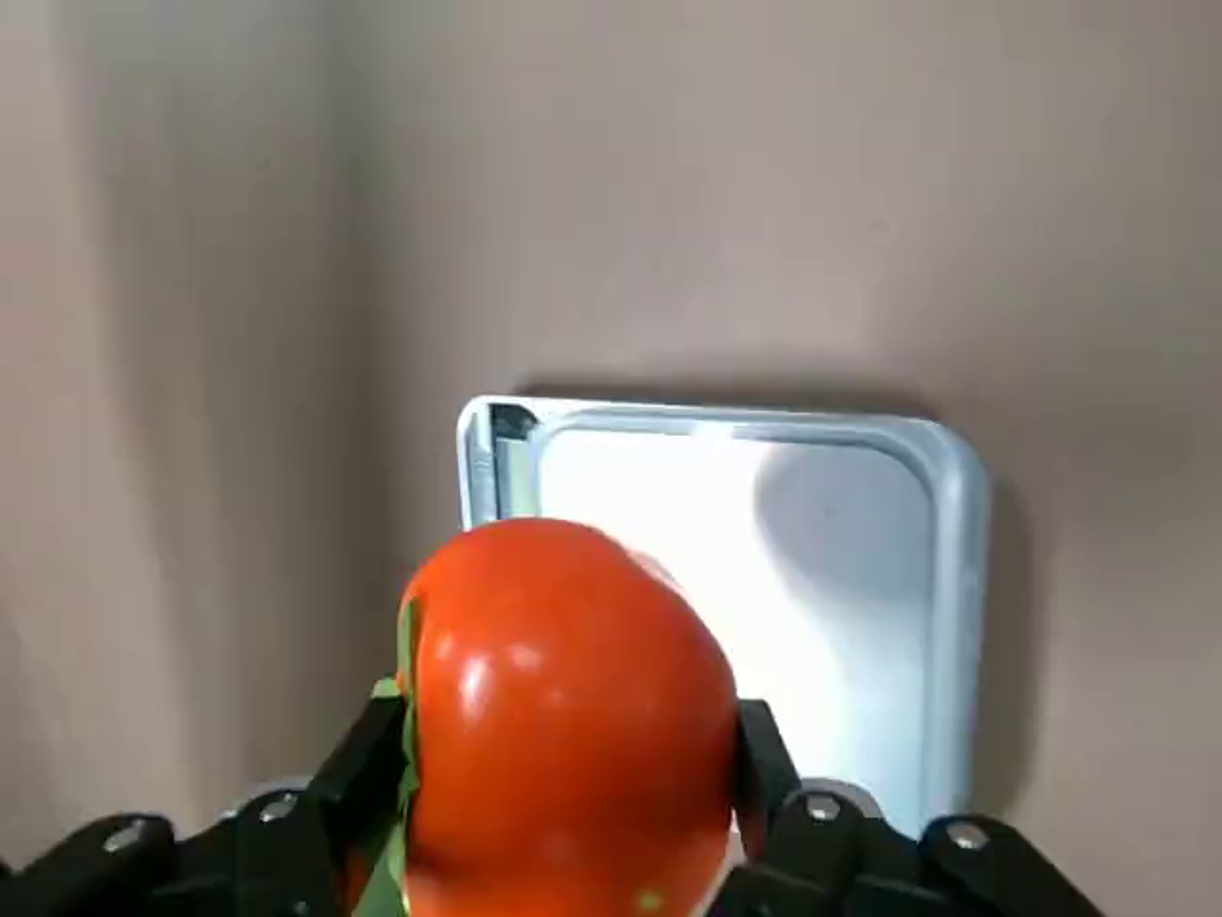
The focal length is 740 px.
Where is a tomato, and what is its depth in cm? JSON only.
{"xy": [575, 686], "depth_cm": 12.6}
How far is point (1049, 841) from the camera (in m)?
0.229
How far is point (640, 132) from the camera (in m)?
0.259
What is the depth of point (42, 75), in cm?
49.1
